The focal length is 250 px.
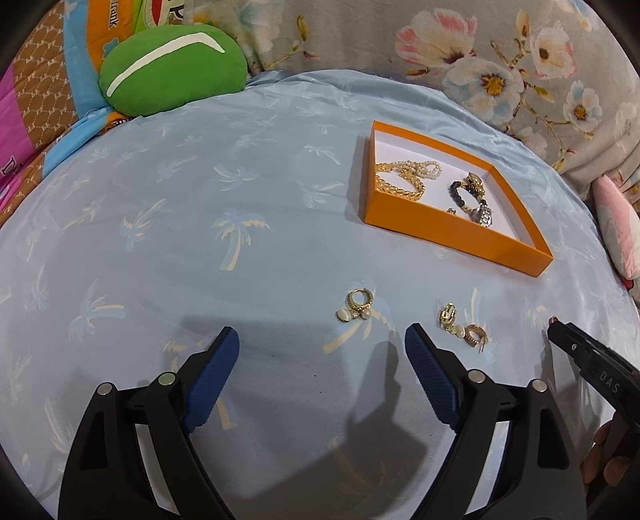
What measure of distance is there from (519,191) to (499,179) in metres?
0.117

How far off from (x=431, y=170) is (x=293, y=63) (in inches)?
18.54

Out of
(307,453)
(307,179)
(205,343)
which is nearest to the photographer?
(307,453)

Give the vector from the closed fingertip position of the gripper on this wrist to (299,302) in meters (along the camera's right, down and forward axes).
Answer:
(-0.012, -0.011, 0.008)

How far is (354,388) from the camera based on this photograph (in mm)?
110

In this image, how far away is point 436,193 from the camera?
0.251 metres

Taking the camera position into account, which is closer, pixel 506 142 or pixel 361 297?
pixel 361 297

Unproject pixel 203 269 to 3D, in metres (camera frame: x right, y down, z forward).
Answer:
(-0.074, 0.006, 0.144)

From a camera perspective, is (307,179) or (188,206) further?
(307,179)

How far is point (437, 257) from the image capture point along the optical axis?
179 mm

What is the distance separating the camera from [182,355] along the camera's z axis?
0.108 meters

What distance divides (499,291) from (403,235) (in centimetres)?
9.9

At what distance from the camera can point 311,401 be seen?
0.104 metres

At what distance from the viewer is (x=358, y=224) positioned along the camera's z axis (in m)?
0.190

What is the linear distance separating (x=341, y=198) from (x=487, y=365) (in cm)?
17.6

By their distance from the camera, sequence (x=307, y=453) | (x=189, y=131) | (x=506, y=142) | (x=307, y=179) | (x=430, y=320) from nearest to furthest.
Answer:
(x=307, y=453) → (x=430, y=320) → (x=307, y=179) → (x=189, y=131) → (x=506, y=142)

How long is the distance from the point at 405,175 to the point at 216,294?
0.231 metres

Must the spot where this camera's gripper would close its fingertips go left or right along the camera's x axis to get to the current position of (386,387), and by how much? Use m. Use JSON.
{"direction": "right", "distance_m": 0.035}

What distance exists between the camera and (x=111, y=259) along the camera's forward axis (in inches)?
5.29

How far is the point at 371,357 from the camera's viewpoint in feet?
0.401

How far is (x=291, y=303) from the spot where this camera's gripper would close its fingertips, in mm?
20

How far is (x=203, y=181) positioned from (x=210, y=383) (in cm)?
18.7

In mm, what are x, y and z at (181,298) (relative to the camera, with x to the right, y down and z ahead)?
(-82, 23, 128)

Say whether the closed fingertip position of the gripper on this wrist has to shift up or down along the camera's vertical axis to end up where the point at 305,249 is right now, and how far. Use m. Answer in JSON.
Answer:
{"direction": "up", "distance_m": 0.042}

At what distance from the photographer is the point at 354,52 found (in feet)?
1.380

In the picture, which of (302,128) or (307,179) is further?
(302,128)

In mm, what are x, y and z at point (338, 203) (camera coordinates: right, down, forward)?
(16, -49, 205)
